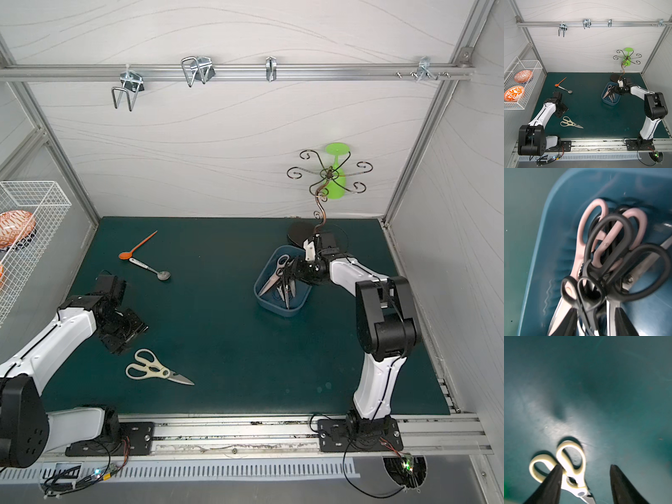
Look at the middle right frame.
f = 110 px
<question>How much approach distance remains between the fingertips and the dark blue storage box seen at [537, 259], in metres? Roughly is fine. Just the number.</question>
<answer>0.05</answer>
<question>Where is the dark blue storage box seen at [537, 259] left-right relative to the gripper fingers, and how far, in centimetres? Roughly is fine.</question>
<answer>left 6</answer>
